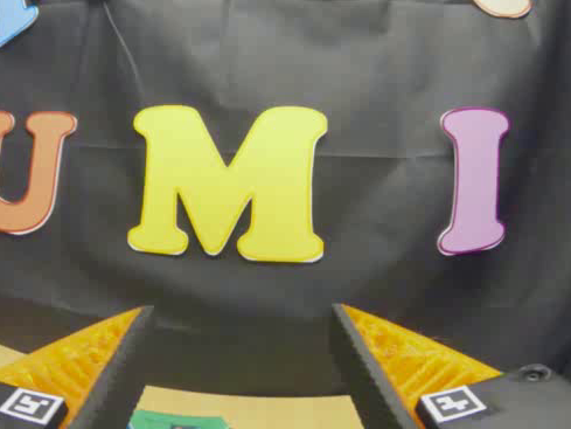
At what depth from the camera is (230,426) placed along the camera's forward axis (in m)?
0.587

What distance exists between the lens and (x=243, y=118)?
0.654 metres

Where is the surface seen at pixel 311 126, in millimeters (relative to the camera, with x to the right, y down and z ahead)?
(48, -177, 655)

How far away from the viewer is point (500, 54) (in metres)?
0.673

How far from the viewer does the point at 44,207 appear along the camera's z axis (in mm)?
616

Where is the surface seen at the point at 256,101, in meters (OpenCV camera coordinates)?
(-0.052, -0.235, 0.656)

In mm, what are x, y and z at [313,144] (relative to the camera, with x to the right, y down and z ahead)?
(51, -140, 654)

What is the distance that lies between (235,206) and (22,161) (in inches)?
17.70

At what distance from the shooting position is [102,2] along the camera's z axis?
0.631 meters

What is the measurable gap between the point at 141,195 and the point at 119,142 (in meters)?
0.125

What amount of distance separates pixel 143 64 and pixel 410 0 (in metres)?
0.618

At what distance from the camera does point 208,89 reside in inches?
25.52

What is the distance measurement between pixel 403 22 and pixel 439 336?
0.747m

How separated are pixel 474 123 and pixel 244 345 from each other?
650 millimetres

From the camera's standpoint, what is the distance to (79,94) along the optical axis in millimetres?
628

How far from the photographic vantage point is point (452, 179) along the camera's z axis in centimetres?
65.4

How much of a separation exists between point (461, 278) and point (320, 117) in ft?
1.474

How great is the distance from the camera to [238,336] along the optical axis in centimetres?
65.8
